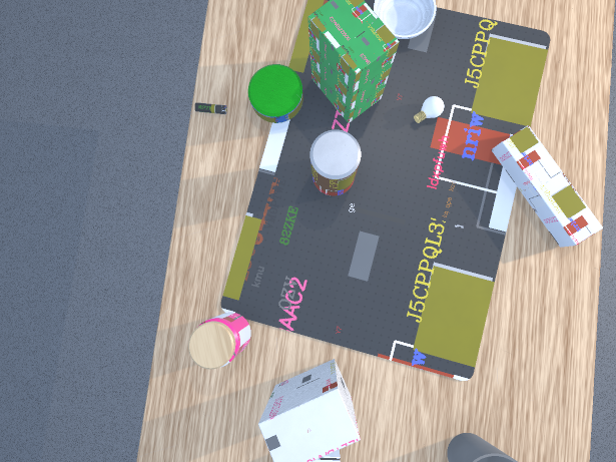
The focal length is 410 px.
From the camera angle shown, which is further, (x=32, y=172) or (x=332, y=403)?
(x=32, y=172)

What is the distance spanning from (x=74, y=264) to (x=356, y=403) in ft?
4.34

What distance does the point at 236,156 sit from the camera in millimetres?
662

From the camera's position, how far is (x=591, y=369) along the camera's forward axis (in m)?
0.61

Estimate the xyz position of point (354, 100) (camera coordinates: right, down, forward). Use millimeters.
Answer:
(64, -182, 576)

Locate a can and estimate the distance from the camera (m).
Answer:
[275,93], 0.631 m

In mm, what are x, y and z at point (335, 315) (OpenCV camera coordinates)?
(41, 128, 627)

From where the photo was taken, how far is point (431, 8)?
2.134 ft

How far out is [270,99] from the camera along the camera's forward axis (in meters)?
0.63

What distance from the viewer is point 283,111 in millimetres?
628

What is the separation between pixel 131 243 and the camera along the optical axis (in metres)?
1.53

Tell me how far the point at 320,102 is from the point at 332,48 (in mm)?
158

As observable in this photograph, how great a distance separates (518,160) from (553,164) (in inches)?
1.95

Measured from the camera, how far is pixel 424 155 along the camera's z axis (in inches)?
25.48

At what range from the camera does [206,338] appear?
0.52 m

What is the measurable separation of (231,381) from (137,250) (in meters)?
1.05

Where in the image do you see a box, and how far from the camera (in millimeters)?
(546, 188), 594 millimeters

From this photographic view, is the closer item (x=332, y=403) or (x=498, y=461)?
(x=332, y=403)

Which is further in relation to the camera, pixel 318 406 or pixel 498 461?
pixel 498 461
